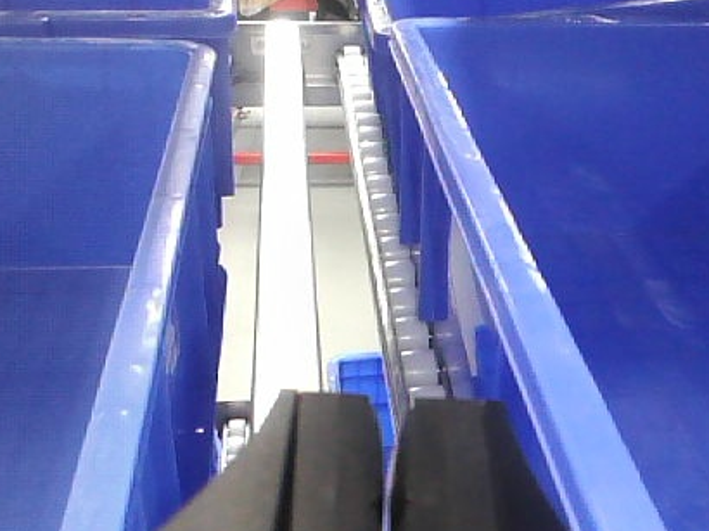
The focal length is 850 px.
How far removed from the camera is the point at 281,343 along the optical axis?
0.520 m

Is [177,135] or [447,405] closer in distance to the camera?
[447,405]

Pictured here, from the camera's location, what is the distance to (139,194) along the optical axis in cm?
58.2

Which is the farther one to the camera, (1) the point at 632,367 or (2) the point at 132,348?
(1) the point at 632,367

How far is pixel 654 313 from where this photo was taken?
1.917 ft

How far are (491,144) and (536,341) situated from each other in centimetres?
38.1

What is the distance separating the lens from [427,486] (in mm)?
97

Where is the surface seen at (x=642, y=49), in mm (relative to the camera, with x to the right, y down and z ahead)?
(203, -152, 601)

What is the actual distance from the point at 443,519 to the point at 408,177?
20.38 inches

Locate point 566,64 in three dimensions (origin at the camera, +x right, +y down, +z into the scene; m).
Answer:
(0.150, -0.142, 0.604)

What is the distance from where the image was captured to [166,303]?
301mm

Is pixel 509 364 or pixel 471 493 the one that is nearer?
pixel 471 493

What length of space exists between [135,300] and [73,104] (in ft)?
0.962

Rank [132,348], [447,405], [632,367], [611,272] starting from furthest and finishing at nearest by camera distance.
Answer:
[611,272], [632,367], [132,348], [447,405]

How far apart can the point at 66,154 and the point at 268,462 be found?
0.508m

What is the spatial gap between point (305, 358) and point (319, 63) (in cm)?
74.0

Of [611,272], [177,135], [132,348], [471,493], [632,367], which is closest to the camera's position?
[471,493]

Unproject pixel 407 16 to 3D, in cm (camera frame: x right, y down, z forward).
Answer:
(5.9, -27.5, 94.3)

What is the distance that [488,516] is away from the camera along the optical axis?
92mm

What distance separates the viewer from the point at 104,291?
1.936ft

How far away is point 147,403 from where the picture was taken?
254 mm

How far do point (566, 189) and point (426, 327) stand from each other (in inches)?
6.54

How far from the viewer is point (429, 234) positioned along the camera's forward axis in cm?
52.6
